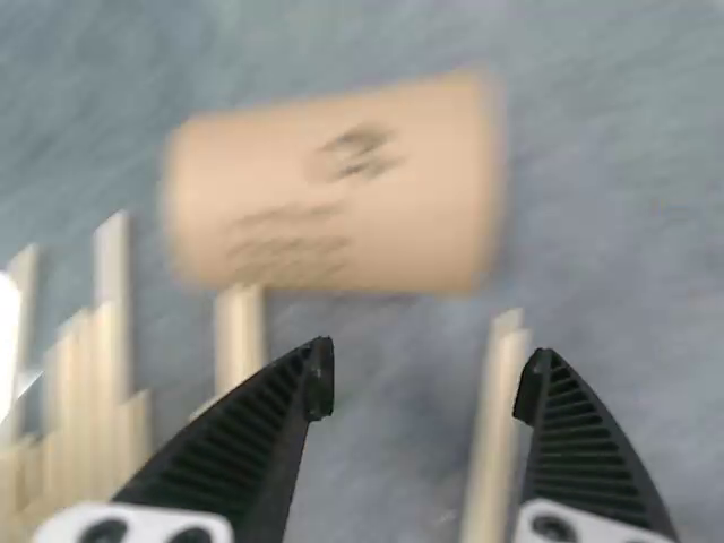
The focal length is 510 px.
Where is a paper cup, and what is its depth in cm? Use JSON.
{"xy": [334, 181], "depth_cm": 14.2}
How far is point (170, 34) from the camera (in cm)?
19.2
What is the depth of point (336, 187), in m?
0.143
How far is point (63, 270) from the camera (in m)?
0.180
